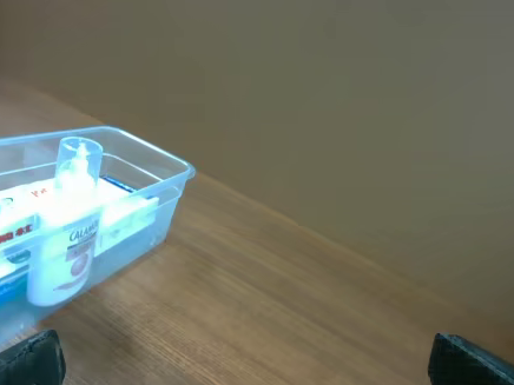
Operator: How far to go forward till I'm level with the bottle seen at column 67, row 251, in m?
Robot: 0.18 m
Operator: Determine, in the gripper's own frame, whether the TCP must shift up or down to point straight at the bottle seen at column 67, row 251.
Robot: Down
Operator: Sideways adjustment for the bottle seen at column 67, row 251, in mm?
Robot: Left 145 mm
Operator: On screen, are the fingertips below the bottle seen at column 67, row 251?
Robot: Yes
